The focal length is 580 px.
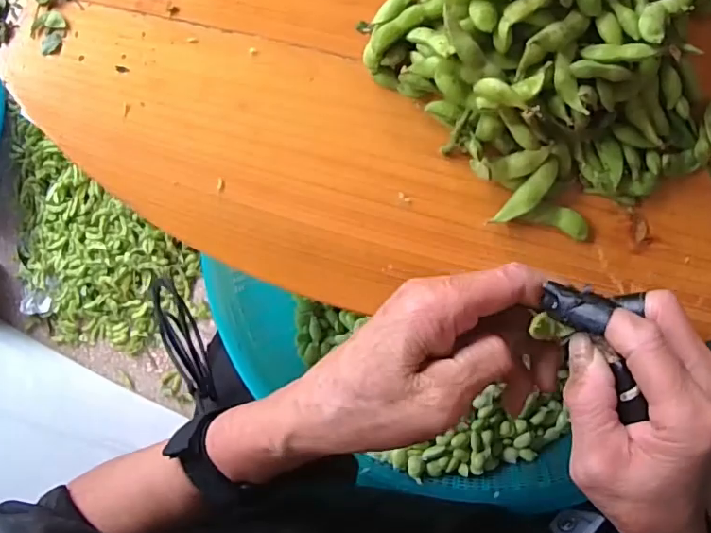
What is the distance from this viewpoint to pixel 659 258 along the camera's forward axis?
11.84 inches

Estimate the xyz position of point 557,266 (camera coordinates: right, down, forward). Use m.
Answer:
(0.110, 0.002, 0.306)

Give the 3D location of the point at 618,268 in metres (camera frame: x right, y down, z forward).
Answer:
(0.147, 0.005, 0.304)

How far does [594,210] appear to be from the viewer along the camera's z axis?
30.2 centimetres

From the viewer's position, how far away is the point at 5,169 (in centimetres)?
111.8

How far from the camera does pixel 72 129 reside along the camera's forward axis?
1.104 ft

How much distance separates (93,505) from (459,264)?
255 millimetres

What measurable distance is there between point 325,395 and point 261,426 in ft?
0.128

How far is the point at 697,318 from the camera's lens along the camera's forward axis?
30.0 cm

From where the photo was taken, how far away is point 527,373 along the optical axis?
275 millimetres

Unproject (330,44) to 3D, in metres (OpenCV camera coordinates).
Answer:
(-0.016, -0.126, 0.316)

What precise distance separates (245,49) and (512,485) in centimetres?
35.0

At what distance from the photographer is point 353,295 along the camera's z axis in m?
0.315

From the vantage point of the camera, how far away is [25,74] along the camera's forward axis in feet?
1.112

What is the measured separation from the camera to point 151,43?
32.9 cm
